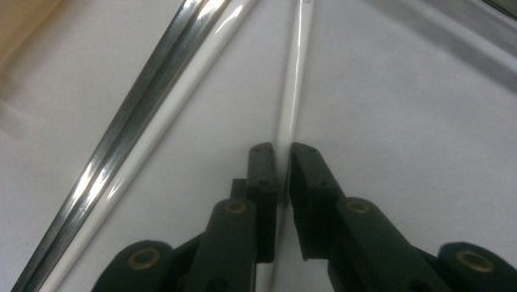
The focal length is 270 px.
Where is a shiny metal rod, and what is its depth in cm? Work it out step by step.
Pixel: (196, 16)
Edges: (104, 136), (129, 152)
Apparent size = √((129 − 104)² + (152 − 136)²) = 30 px
Actual size ≈ 1.2 cm
Distance from the camera = focal length × actual size / apparent size = 270 × 1.2 / 30 = 10.8 cm
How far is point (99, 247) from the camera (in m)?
0.114
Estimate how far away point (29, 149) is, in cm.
11.3
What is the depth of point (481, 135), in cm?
10.8
